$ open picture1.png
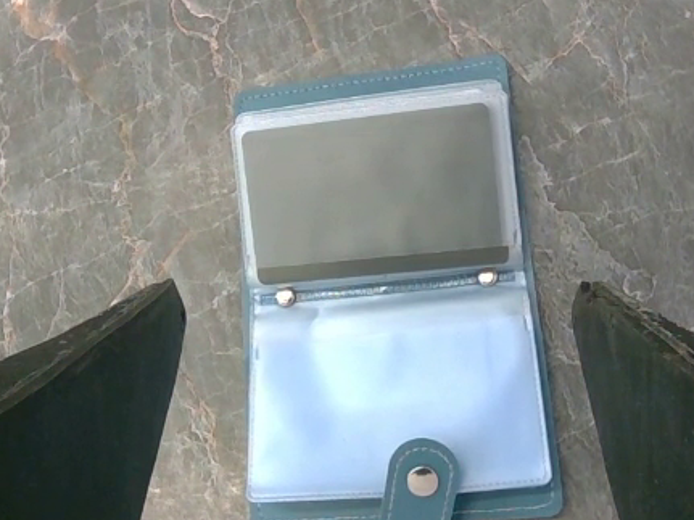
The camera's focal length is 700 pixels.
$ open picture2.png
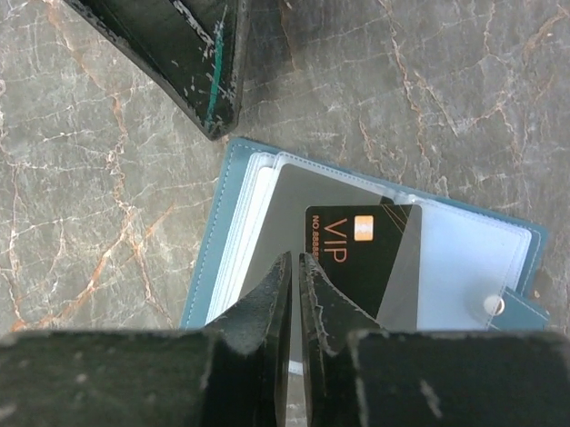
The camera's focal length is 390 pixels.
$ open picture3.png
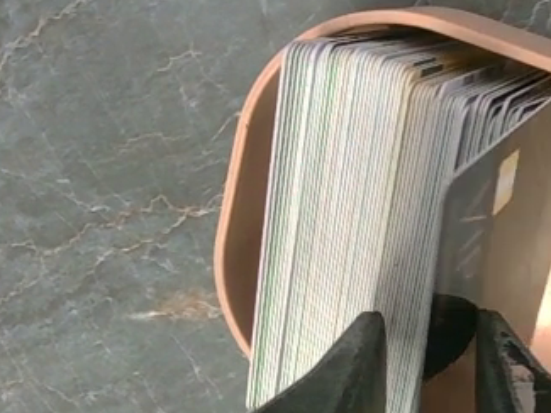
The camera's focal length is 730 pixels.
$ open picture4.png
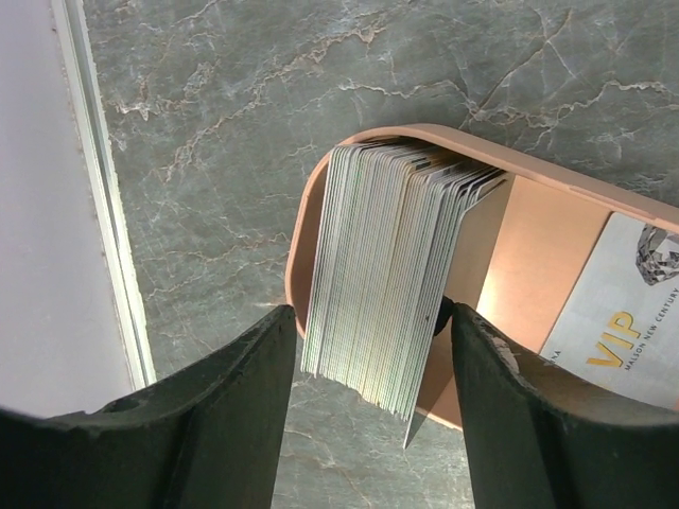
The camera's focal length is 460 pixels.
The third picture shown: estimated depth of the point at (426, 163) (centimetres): 12.4
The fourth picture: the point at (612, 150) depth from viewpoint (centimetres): 15.8
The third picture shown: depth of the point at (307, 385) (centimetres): 10.2
